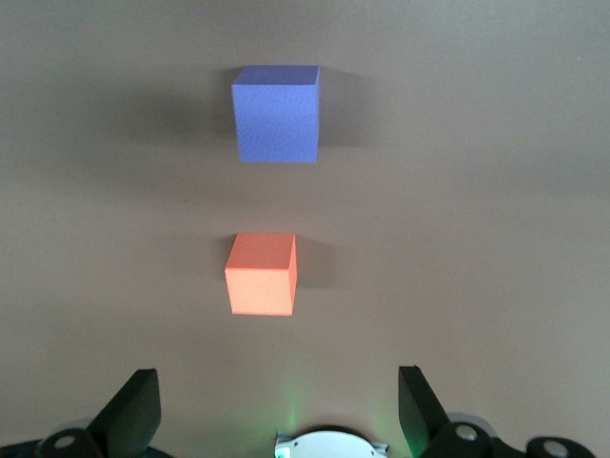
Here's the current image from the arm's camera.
Please report how much more distance separates the camera from pixel (22, 113) than from pixel (522, 55). Round it.
6 cm
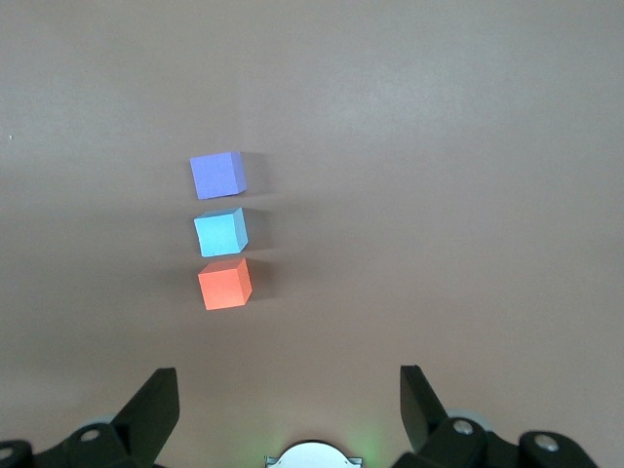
Please report how much more distance separates the camera from pixel (22, 368) than from pixel (409, 141). Round it.
12 cm
